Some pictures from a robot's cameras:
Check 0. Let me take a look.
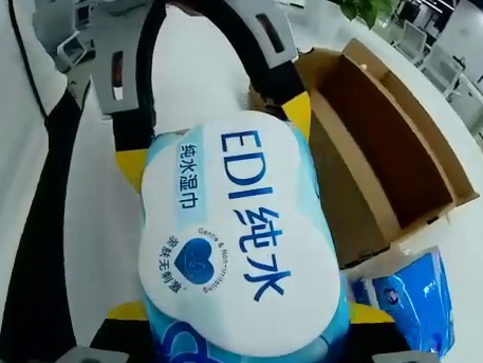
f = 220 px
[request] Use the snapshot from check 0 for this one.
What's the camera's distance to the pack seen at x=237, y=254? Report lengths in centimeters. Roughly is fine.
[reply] 7 centimeters
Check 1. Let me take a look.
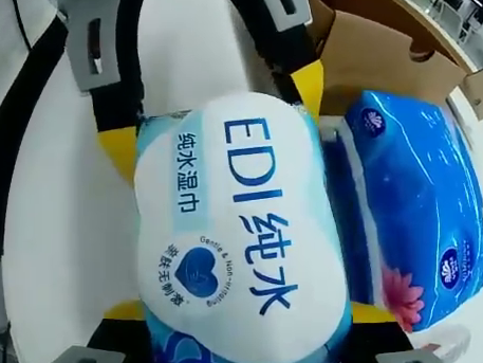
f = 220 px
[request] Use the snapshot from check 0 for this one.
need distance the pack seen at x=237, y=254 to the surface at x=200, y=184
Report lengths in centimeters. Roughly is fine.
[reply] 3 centimeters
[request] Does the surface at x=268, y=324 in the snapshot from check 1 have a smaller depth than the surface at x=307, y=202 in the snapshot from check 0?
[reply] yep
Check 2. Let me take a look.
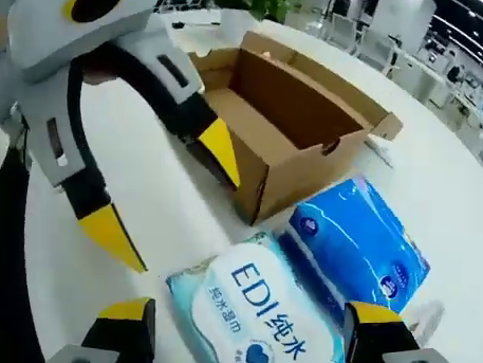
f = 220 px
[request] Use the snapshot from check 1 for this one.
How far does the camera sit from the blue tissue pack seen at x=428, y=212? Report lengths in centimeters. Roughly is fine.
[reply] 8 centimeters
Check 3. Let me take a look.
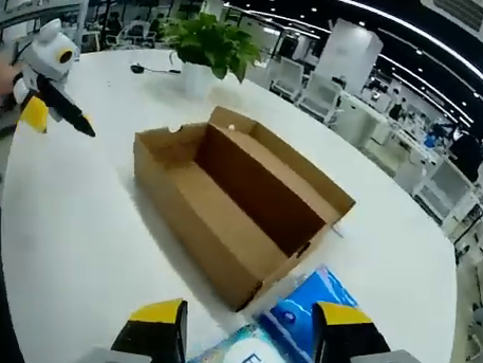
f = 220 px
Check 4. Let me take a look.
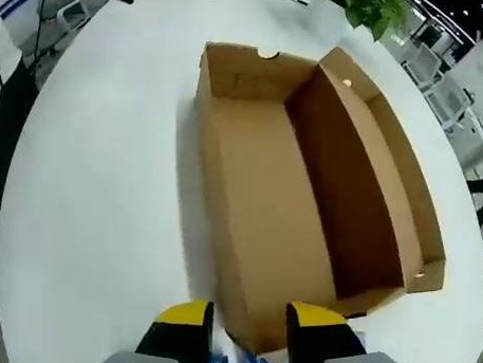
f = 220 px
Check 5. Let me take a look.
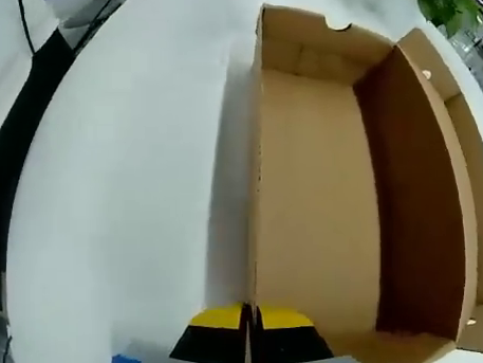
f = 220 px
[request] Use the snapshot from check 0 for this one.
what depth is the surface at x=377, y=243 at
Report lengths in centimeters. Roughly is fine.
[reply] 14 centimeters
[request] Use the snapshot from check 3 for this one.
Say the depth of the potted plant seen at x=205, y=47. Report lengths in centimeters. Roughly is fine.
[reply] 63 centimeters
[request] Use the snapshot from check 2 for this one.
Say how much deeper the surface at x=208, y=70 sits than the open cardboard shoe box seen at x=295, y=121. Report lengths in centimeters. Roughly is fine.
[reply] 5 centimeters
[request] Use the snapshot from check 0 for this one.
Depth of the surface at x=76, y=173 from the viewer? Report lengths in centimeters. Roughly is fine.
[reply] 23 centimeters
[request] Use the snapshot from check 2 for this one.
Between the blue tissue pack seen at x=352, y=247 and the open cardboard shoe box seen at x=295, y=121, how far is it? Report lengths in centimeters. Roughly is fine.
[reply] 22 centimeters
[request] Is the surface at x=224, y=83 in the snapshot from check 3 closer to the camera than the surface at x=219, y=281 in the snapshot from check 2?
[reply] nope
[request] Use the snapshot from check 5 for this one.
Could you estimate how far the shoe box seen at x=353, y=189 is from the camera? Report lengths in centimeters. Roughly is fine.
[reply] 20 centimeters
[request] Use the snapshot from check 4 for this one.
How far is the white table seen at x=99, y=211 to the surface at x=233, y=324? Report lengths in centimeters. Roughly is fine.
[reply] 17 centimeters
